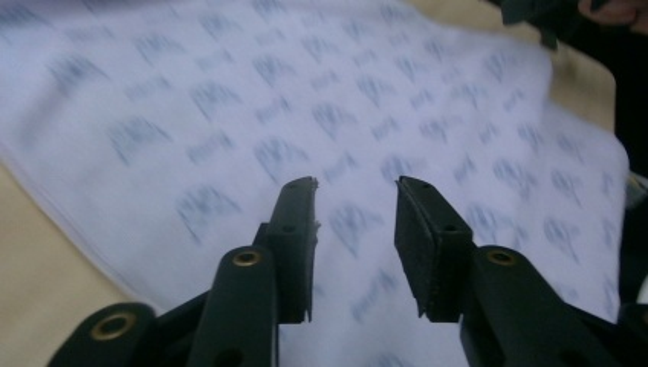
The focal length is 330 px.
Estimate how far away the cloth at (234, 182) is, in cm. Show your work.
Actual span ≈ 41.2 cm
Opposite edges: (22, 182), (624, 182)
Span in the image = 624 - 22 = 602 px
Depth = focal length * actual span / span in the image = 330 * 41.2 / 602 = 22.6 cm
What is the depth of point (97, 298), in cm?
13.8
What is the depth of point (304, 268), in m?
0.075
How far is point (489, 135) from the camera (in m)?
0.264
